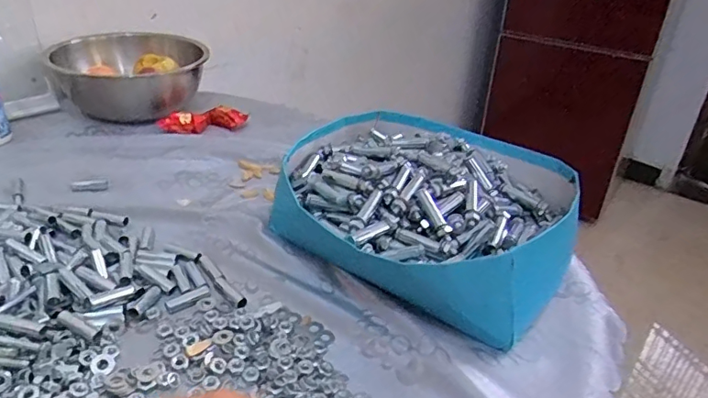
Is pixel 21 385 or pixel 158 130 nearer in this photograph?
pixel 21 385

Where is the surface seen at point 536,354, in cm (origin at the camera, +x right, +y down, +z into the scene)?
(15.6, 13.2, 44.4)

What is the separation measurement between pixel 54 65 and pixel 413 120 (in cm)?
52.0

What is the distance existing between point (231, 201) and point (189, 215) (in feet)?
0.172

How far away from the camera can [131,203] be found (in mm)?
605

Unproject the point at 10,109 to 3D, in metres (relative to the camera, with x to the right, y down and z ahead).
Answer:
(-0.520, -0.135, 0.790)

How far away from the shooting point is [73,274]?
460 mm

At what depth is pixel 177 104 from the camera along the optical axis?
817 millimetres

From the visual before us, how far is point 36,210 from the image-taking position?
56.9 cm

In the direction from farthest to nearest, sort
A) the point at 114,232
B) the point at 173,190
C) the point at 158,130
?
the point at 158,130 > the point at 173,190 > the point at 114,232

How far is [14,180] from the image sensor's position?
62.4 centimetres

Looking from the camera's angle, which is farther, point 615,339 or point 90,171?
point 90,171

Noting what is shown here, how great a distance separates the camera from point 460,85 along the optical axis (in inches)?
85.09

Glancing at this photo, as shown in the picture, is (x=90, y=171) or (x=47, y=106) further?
(x=47, y=106)

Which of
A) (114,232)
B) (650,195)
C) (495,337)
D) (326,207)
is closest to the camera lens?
(495,337)

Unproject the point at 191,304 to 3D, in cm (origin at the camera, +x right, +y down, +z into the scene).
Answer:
(-14.5, 9.4, 46.6)

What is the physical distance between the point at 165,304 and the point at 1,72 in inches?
22.50

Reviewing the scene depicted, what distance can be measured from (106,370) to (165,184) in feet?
0.962

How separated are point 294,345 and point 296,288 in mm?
73

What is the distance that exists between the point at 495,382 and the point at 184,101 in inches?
24.99

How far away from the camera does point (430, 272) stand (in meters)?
0.411

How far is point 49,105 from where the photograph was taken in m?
0.812

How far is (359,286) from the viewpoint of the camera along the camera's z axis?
0.498m
